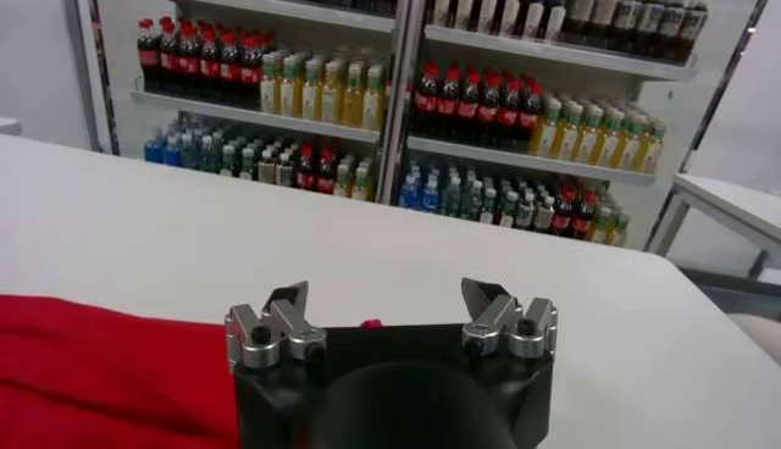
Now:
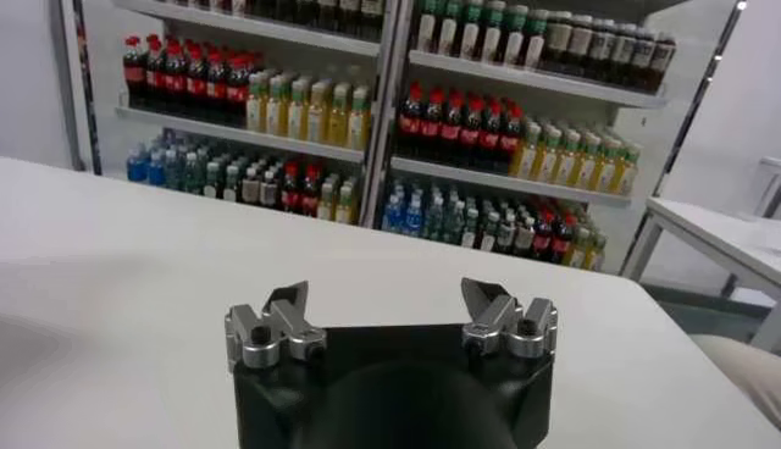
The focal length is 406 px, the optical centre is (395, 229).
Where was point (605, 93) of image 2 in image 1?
[630, 65]
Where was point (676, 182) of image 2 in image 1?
[704, 159]
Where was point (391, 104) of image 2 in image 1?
[406, 82]
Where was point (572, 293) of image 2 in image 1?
[598, 270]
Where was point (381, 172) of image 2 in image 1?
[397, 153]
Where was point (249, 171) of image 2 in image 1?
[264, 153]
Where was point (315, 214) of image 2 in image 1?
[331, 194]
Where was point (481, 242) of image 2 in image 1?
[499, 222]
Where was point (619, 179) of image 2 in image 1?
[643, 156]
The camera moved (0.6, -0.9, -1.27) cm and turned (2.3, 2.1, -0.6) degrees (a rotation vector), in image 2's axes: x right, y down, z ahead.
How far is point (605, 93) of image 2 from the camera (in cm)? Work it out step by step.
Match in image 1: (630, 65)
Lens distortion: small
Corrected for the turn = (630, 65) rotated by (-2.3, -2.1, 0.6) degrees = (609, 89)
Shift in x = 609 - 605 = 4 px, too small to triangulate
Depth ~ 133.5 cm
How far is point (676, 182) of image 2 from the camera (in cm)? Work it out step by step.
Match in image 1: (704, 159)
Lens distortion: small
Corrected for the turn = (704, 159) rotated by (-2.3, -2.1, 0.6) degrees = (680, 180)
Shift in x = 680 - 676 = 4 px, too small to triangulate
Depth ~ 197.8 cm
